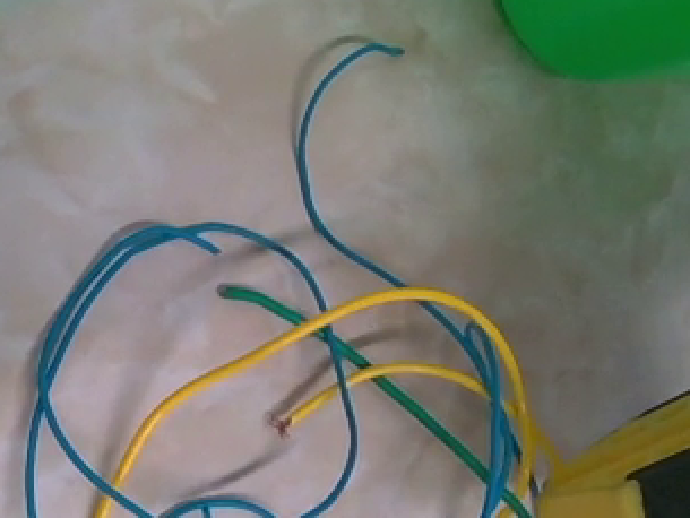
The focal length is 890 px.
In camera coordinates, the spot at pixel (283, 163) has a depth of ten inches.
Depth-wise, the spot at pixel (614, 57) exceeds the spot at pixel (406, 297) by two inches.
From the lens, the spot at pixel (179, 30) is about nine inches away.
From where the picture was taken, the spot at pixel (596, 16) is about eleven inches away.
